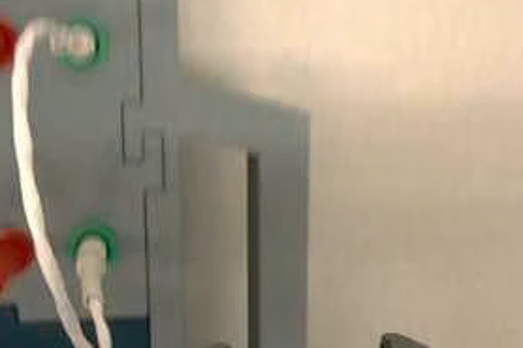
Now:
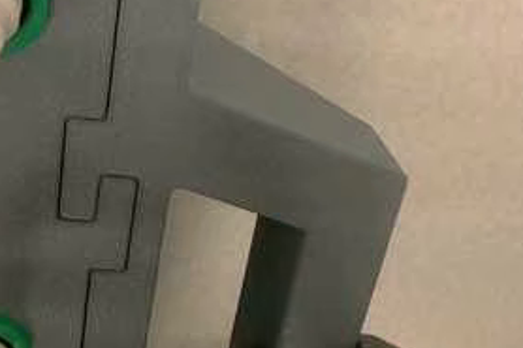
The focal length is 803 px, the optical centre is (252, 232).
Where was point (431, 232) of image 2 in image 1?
[350, 265]
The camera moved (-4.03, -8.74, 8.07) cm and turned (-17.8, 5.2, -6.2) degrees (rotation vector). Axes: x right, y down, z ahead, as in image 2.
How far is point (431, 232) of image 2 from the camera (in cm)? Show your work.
In image 1: (350, 265)
Lens distortion: small
Corrected for the turn = (350, 265) rotated by (17.8, -5.2, 6.2) degrees = (288, 18)
Parallax in y = 18 − 232 = -214 px
Pixels from centre = 18 − 232 = -214 px
Depth = (focal length × move down − pixels from centre × move ahead) ÷ parallax = (803 × (-8.74) − (-214) × 8.07) ÷ (-214) = (-7018.22 − (-1726.98)) ÷ (-214) = -5291.24 ÷ (-214) = 24.7 cm
